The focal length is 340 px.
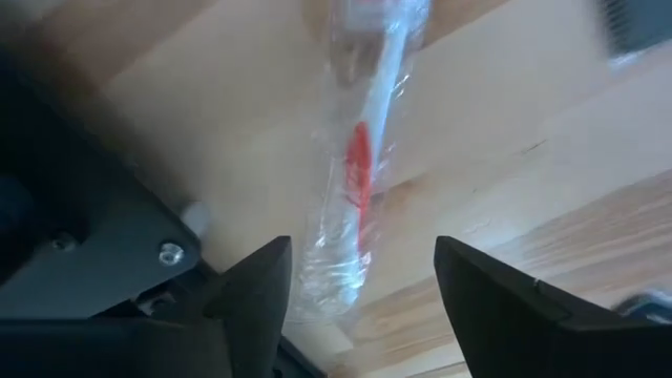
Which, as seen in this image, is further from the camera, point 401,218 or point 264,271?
point 401,218

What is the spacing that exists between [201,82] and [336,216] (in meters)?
0.073

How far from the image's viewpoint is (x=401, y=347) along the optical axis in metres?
0.199

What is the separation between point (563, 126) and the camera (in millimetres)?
122

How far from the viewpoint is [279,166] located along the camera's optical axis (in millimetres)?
132

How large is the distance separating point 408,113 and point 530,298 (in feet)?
0.244

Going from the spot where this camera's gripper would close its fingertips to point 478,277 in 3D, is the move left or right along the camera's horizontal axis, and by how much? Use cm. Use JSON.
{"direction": "right", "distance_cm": 2.3}

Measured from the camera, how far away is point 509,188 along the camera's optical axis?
13.7cm

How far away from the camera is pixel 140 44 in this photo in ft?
0.355

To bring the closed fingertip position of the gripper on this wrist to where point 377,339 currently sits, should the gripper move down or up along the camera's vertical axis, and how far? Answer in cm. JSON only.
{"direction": "down", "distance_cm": 6.6}

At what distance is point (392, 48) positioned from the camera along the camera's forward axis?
0.109 metres

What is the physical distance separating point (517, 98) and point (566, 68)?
1.7 centimetres

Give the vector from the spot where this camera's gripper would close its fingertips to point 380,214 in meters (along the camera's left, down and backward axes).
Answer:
(-0.008, -0.009, -0.036)

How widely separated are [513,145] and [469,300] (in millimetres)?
70

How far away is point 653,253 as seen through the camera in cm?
15.6

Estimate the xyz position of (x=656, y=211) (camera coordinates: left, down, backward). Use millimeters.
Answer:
(-135, 8, -143)

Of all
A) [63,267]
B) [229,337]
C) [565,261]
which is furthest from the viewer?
[565,261]

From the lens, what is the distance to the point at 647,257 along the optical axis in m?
0.157

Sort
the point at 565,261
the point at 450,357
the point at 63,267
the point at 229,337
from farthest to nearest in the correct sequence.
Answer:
the point at 450,357 → the point at 565,261 → the point at 63,267 → the point at 229,337

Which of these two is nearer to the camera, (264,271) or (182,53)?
(264,271)

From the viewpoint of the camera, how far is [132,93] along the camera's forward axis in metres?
0.117

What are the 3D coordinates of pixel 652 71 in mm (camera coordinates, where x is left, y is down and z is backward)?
(-104, -40, -111)

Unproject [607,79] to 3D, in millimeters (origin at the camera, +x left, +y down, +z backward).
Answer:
(-90, -38, -113)

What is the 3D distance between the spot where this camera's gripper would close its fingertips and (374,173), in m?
0.036

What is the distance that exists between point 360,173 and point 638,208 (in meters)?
0.119

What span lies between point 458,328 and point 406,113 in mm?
71

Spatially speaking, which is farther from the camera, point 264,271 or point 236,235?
point 236,235
